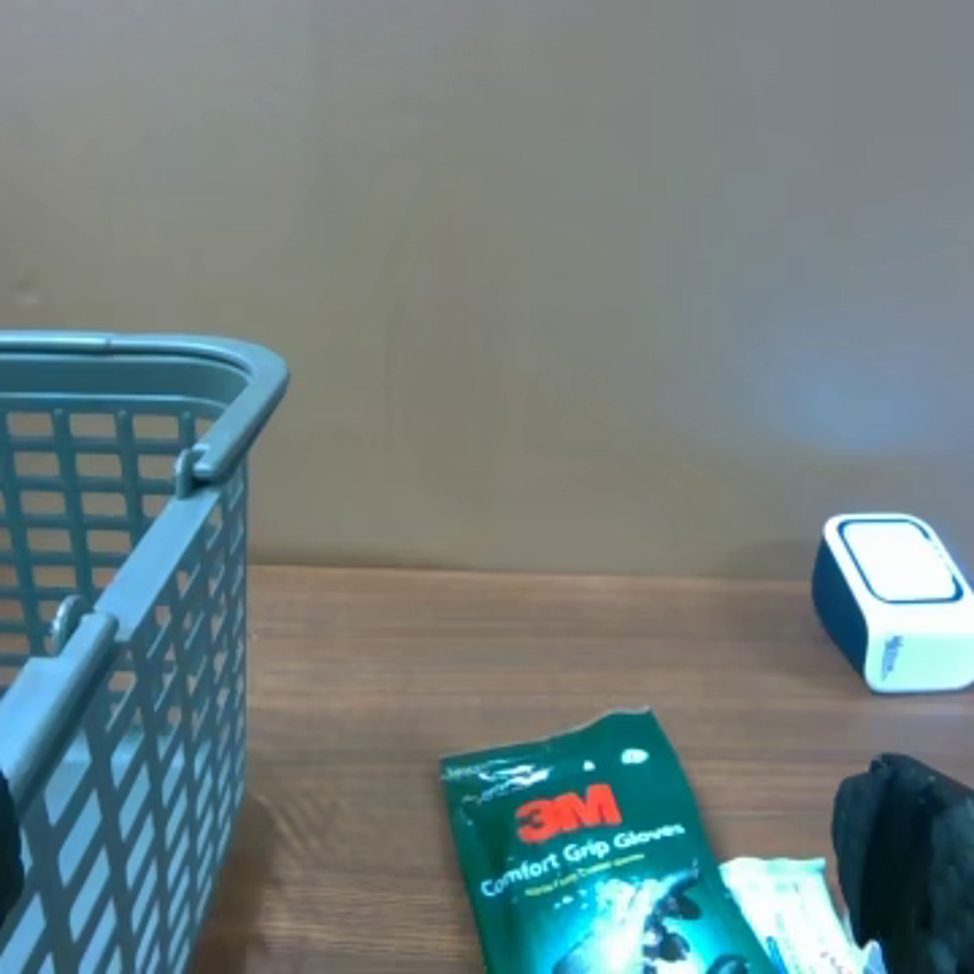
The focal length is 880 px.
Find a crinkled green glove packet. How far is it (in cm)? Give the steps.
Location: (591, 877)
Edges: (471, 898), (708, 839)
Apparent size = √((708 - 471)² + (898 - 839)²) = 244 px
True size ≈ 12.8 cm
Depth = focal length · true size / apparent size = 880 · 12.8 / 244 = 46.2 cm
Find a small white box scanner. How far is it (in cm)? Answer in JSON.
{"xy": [891, 596], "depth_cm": 62.9}
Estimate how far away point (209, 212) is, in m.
0.675
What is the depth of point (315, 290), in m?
0.696
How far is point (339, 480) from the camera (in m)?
0.768
